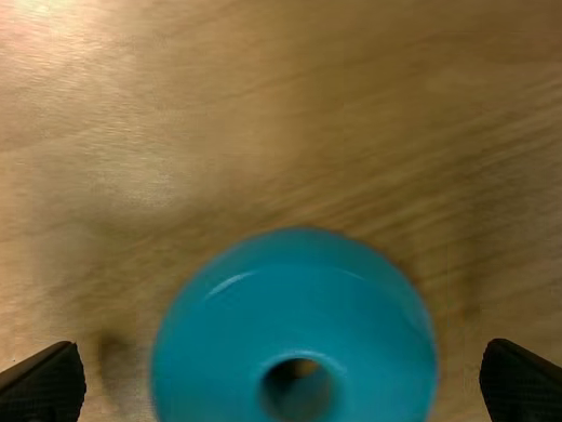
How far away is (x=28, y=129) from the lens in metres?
0.092

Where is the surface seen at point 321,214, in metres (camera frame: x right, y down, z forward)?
(0.009, 0.001, 0.098)

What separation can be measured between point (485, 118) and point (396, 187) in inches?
0.97

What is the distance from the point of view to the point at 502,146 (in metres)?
0.096

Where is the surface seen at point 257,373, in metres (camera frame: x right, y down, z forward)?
(-0.005, 0.033, 0.085)

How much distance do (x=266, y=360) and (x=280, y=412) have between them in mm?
15

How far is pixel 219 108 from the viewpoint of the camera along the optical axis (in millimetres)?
92

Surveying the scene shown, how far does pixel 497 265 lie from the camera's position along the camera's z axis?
10.1cm

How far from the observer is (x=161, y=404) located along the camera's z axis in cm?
8.7

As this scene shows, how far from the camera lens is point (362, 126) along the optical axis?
0.307ft

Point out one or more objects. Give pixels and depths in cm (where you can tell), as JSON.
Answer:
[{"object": "table", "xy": [92, 169], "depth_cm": 9.4}, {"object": "light blue ring", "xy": [215, 380]}]

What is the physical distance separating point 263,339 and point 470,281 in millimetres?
54

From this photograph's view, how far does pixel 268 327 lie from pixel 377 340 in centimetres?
2.2

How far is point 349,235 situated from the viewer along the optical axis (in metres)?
0.099

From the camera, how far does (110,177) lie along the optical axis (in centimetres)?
9.4
